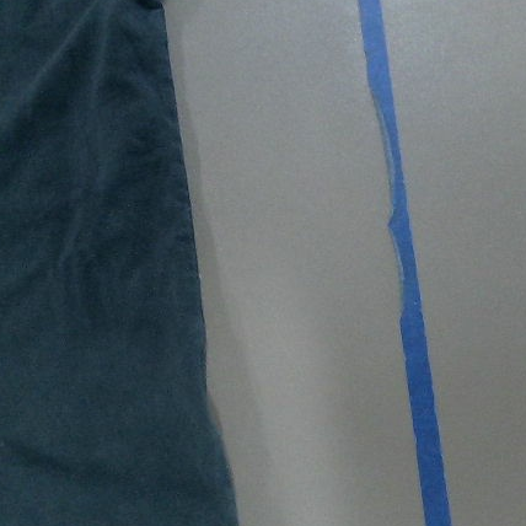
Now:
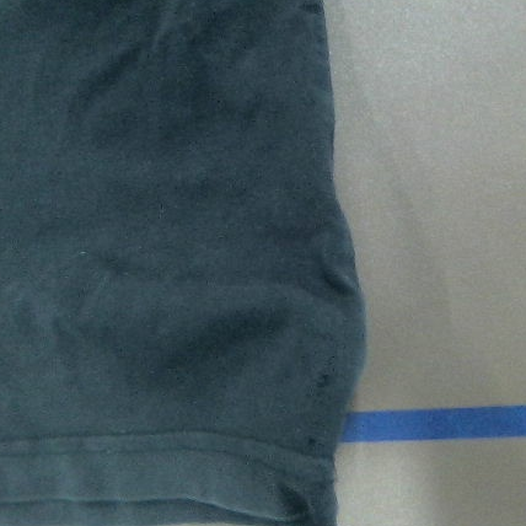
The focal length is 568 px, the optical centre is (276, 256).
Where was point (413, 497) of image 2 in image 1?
out of view
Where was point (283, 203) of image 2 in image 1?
[163, 402]
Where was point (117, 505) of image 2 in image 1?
out of view
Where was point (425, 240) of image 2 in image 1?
[277, 431]
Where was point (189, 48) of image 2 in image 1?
[87, 269]
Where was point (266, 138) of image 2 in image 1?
[149, 346]
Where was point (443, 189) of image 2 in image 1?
[290, 389]
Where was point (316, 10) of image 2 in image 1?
[188, 239]
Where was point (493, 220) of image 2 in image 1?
[329, 415]
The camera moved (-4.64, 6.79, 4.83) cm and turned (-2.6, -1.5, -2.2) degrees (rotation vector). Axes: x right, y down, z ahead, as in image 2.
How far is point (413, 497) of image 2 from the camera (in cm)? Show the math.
Match in image 1: out of view, so can't triangulate
Depth by eye ≈ 18.5 cm
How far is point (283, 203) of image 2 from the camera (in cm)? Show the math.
Match in image 1: (163, 402)
Lens distortion: small
Corrected for the turn = (163, 402) rotated by (2.6, 1.5, 2.2) degrees = (175, 370)
Disparity in y = 370 - 203 = 167 px
Pixels from centre = 370 - 256 = 114 px
Depth = (focal length × move down - pixels from centre × move ahead) / disparity = (568 × 6.79 - 114 × 4.83) / 167 = (3856.72 - 550.62) / 167 = 3306.1 / 167 = 19.8 cm
